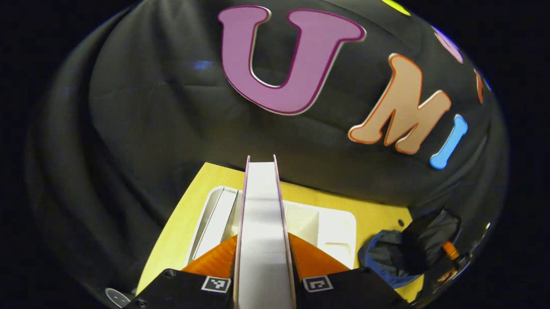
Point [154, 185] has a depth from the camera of 44.6 cm.
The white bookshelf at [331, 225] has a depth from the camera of 29.6 cm.
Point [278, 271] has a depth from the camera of 8.0 cm.
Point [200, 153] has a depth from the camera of 47.5 cm.
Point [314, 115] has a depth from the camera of 37.0 cm.
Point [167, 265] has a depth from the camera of 21.7 cm.
